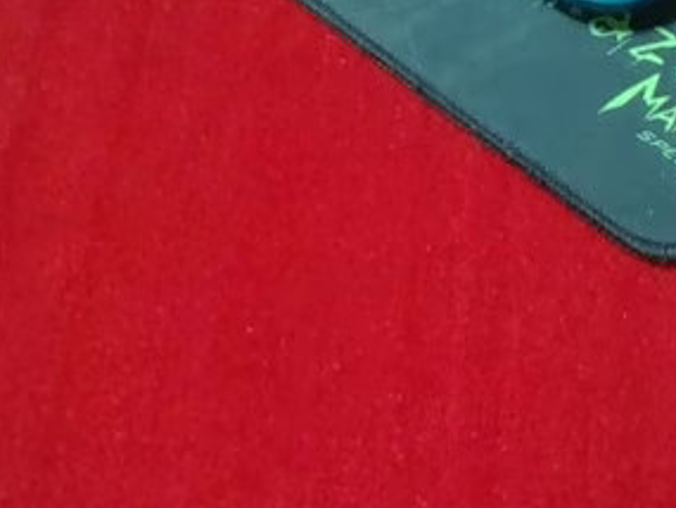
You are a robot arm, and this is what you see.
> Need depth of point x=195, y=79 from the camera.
Around 17.4 in.
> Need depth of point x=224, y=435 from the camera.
Around 14.9 in.
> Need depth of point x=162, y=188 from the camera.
Around 16.6 in.
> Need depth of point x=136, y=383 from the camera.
Around 15.3 in.
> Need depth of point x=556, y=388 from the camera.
Around 14.9 in.
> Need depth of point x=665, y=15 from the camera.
Around 17.2 in.
